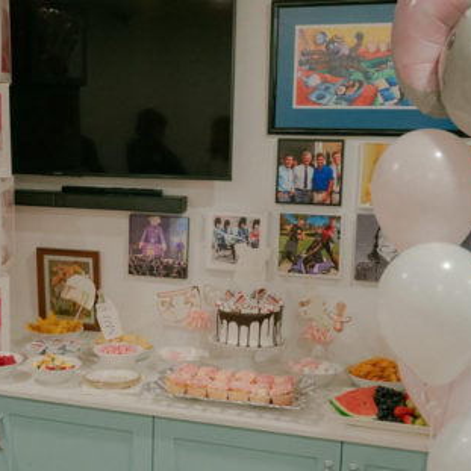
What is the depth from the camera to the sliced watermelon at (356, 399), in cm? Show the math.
Opposite edges: (330, 401), (374, 401)
True size across the view ≈ 13.2 cm
Apparent size = 374 - 330 = 44 px
Focal length ≈ 750 px
Depth = focal length * true size / apparent size = 750 * 13.2 / 44 = 225.0 cm
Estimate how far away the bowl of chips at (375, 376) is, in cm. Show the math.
Opposite edges: (347, 369), (399, 374)
True size across the view ≈ 17.0 cm
Apparent size = sqrt((399 - 347)^2 + (374 - 369)^2) = 52 px
Depth = focal length * true size / apparent size = 750 * 17.0 / 52 = 245.2 cm
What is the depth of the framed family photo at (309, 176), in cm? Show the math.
Opposite edges: (276, 172), (342, 172)
True size across the view ≈ 22.4 cm
Apparent size = 342 - 276 = 66 px
Depth = focal length * true size / apparent size = 750 * 22.4 / 66 = 254.5 cm
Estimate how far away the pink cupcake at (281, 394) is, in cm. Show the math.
Opposite edges: (269, 394), (294, 394)
True size across the view ≈ 7.5 cm
Apparent size = 294 - 269 = 25 px
Depth = focal length * true size / apparent size = 750 * 7.5 / 25 = 225.0 cm
